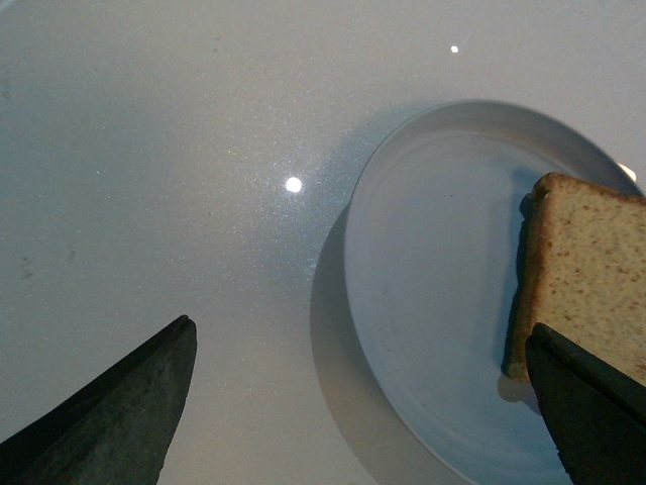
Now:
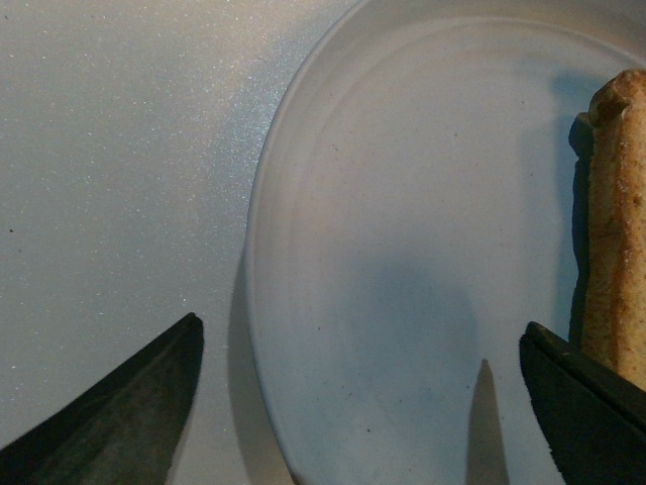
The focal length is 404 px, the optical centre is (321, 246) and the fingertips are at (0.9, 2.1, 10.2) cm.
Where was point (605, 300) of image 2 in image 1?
[528, 297]
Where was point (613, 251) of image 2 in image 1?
[534, 271]
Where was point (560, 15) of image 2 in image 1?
[517, 136]
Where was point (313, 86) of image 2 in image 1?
[379, 159]
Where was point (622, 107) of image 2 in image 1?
[546, 192]
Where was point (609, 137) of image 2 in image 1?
[539, 208]
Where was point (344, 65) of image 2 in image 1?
[392, 151]
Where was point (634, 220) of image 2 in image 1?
[547, 254]
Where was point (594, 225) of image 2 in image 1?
[527, 258]
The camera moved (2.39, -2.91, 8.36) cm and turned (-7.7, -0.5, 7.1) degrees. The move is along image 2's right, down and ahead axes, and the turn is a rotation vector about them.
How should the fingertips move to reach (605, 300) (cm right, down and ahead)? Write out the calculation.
Same point in image 1: (528, 297)
Lens distortion: small
Without the rotation = (528, 297) rotated by (7.7, 0.5, -7.1) degrees = (533, 217)
Parallax in y = 217 - 300 = -83 px
Pixels from centre = 217 - 246 = -29 px
Depth = (focal length × move down - pixels from centre × move ahead) / parallax = (404 × (-2.91) - (-29) × 8.36) / (-83) = (-1175.64 - (-242.44)) / (-83) = -933.2 / (-83) = 11.2 cm
Right of the camera = (x - centre x) × depth / focal length = (605 - 321) × 11.2 / 404 = 7.9 cm
Down from the camera = (y - centre y) × depth / focal length = (300 - 246) × 11.2 / 404 = 1.5 cm
Offset = (right, down, depth) - fingertips = (7.9, 1.5, 11.2) - (0.9, 2.1, 10.2) = (7.0, -0.6, 1.0) cm
Between the fingers? no
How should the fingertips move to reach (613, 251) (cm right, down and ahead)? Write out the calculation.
Same point in image 1: (534, 271)
Lens distortion: small
Without the rotation = (534, 271) rotated by (7.7, 0.5, -7.1) degrees = (538, 190)
Parallax in x = 538 - 613 = -75 px
Pixels from centre = 538 - 321 = 217 px
Depth = (focal length × move right - pixels from centre × move ahead) / parallax = (404 × 2.39 - 217 × 8.36) / (-75) = (965.56 - 1814.12) / (-75) = -848.56 / (-75) = 11.3 cm
Right of the camera = (x - centre x) × depth / focal length = (613 - 321) × 11.3 / 404 = 8.2 cm
Down from the camera = (y - centre y) × depth / focal length = (251 - 246) × 11.3 / 404 = 0.1 cm
Offset = (right, down, depth) - fingertips = (8.2, 0.1, 11.3) - (0.9, 2.1, 10.2) = (7.3, -2.0, 1.1) cm
Between the fingers? no
